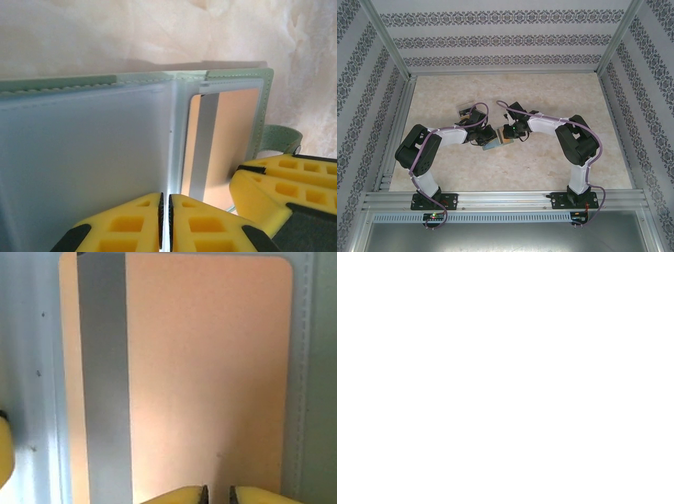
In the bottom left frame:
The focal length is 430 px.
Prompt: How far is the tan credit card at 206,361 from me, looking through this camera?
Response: Approx. 9.2 cm

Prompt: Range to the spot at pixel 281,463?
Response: Approx. 9.0 cm

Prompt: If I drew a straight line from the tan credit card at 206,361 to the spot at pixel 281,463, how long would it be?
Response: Approx. 2.7 cm

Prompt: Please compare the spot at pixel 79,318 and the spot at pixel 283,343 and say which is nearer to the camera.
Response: The spot at pixel 283,343

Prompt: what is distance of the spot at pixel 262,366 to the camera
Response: Approx. 8.7 cm

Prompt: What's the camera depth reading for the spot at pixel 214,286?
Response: Approx. 8.8 cm

